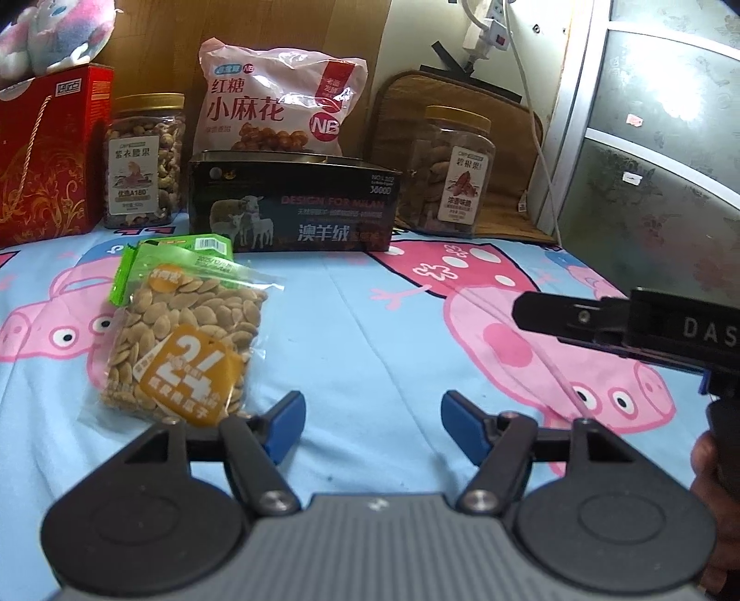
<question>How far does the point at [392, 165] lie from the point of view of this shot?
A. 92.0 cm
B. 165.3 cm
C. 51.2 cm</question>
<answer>C</answer>
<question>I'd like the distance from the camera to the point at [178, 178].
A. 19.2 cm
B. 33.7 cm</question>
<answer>B</answer>
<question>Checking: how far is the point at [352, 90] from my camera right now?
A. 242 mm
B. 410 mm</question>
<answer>B</answer>
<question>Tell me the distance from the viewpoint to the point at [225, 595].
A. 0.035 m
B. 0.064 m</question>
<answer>A</answer>
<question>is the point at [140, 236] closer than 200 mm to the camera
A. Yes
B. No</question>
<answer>B</answer>
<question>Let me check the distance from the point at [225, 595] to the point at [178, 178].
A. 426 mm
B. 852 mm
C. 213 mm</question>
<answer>A</answer>
